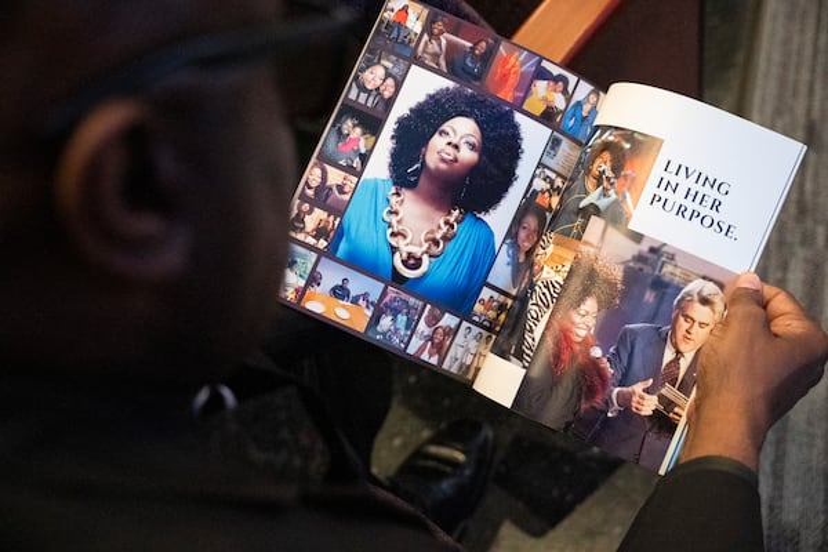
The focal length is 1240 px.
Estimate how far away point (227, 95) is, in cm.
108.9
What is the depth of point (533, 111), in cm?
155.4
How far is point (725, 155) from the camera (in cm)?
145.3
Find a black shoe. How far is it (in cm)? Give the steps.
Position in the image: (447, 474)
Endpoints: (422, 512), (482, 422)
Apparent size = sqrt((482 - 422)**2 + (512 - 422)**2) = 108 px
Actual size ~ 16.0 cm
Distance from the camera = focal length * actual size / apparent size = 1240 * 16.0 / 108 = 183.7 cm
